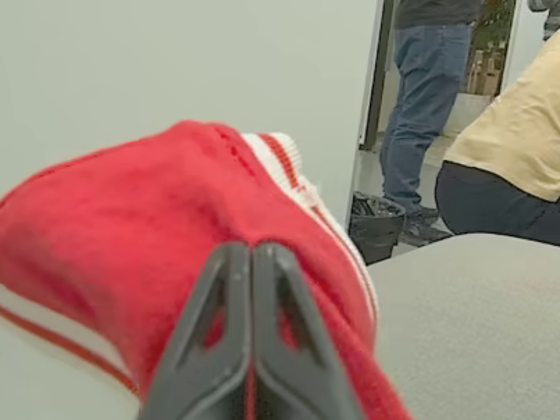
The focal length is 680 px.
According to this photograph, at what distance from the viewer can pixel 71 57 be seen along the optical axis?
84.6 cm

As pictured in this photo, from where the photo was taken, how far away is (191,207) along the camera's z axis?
0.115 m

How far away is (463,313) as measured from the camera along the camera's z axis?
0.828 meters

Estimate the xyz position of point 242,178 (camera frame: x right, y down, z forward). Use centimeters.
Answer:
(-0.6, -0.6, 11.9)

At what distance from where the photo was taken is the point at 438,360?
0.677 meters

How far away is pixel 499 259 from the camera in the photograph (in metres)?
1.078

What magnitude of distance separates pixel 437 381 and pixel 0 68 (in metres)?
0.581

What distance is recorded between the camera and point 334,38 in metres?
1.362

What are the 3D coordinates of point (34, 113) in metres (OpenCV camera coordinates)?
(-0.299, -0.119, 0.815)

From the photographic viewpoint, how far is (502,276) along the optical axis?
989mm

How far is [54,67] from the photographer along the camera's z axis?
32.54 inches

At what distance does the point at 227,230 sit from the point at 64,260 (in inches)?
1.17

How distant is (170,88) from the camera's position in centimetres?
100.4

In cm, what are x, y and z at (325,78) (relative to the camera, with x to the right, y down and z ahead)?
(9.1, -26.1, 136.6)
